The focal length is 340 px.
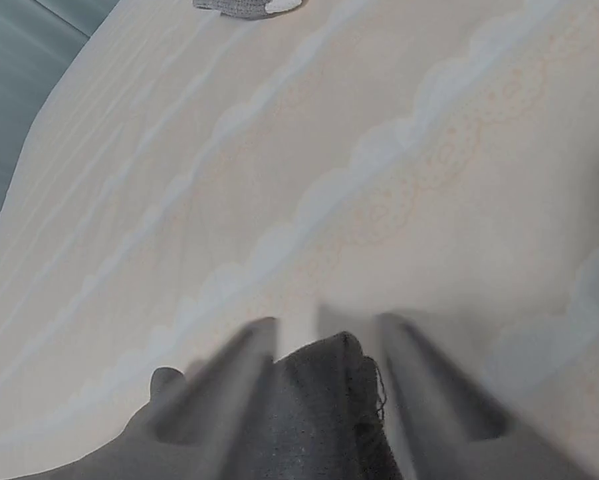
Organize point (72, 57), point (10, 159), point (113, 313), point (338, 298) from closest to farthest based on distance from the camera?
point (338, 298) → point (113, 313) → point (72, 57) → point (10, 159)

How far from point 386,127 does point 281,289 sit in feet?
0.224

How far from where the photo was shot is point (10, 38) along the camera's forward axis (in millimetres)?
1029

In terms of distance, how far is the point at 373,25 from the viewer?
129 millimetres

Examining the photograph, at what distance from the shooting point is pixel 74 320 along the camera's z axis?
239mm

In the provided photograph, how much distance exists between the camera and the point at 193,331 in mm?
150

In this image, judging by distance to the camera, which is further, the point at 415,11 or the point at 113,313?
the point at 113,313

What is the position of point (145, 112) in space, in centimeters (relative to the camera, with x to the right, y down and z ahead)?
(-13.3, -10.2, 26.5)

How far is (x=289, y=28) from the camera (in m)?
0.169

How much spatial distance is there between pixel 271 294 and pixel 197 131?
0.390ft

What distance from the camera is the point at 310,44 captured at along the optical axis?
152 mm

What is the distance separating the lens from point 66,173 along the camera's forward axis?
384 millimetres

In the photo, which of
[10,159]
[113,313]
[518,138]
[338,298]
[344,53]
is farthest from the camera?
[10,159]

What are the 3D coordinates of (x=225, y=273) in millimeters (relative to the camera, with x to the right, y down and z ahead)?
(-31, 14, 146)

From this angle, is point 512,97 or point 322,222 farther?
point 322,222

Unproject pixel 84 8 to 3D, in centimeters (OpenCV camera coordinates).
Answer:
(-88.0, -84.1, 102.3)

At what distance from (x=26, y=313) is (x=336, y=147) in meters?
0.402

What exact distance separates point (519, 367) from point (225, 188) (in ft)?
0.443

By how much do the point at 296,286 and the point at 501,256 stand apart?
0.218 feet

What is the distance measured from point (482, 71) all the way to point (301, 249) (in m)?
0.087

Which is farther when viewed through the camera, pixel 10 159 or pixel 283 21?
pixel 10 159

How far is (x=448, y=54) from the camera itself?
0.338ft

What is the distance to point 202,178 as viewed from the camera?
0.177m
